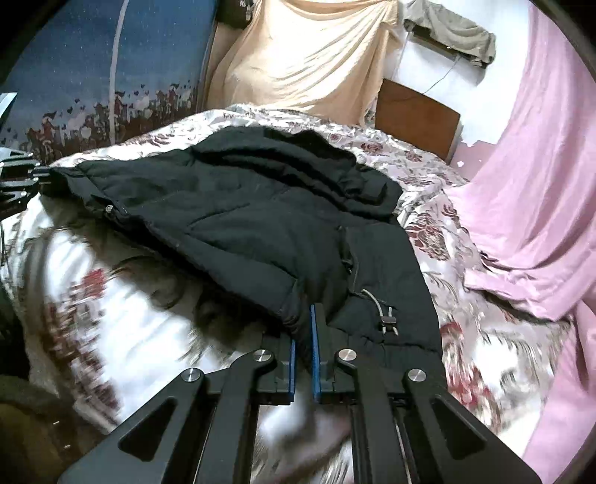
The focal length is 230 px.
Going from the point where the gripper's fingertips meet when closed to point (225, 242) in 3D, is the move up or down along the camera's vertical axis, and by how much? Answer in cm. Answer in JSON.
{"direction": "up", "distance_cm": 4.3}

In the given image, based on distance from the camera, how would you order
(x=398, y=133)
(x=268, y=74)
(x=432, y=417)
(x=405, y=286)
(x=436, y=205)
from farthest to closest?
(x=398, y=133) > (x=268, y=74) > (x=436, y=205) > (x=405, y=286) > (x=432, y=417)

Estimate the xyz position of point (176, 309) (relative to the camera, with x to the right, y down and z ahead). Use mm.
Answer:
(-85, 40, 139)

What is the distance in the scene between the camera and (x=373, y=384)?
0.061m

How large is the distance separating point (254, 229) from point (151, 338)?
0.357 feet

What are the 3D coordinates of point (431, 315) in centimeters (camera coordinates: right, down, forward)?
(10.9, 5.3, 16.2)

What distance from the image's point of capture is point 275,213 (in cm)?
19.1

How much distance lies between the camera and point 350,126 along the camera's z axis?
1.442 metres

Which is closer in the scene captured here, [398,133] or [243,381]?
[243,381]

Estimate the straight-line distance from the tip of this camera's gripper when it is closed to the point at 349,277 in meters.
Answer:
0.068

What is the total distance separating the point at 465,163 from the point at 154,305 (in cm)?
186.4

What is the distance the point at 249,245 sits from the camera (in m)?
0.152

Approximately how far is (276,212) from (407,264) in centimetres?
13.4

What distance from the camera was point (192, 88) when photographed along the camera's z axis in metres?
1.086

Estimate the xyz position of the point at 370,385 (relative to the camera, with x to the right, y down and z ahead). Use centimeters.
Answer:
(2.2, 4.2, 6.1)

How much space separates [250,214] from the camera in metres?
0.183

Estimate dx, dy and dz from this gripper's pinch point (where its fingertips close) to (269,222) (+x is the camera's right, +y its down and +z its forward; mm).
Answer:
(-24, -60, 49)

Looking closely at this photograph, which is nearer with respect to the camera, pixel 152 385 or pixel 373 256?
pixel 152 385

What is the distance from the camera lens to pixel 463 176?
1.256m

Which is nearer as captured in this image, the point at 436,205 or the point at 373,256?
the point at 373,256

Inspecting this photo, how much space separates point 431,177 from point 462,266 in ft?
2.089

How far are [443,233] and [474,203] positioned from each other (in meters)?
0.392

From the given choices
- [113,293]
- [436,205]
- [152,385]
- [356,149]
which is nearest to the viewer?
[152,385]

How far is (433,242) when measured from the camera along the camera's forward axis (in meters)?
0.414

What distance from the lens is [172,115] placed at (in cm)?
103.6

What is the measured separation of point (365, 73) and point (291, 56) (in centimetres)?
58.3

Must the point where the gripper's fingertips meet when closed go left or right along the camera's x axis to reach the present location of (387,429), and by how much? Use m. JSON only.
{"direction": "right", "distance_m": 0.022}
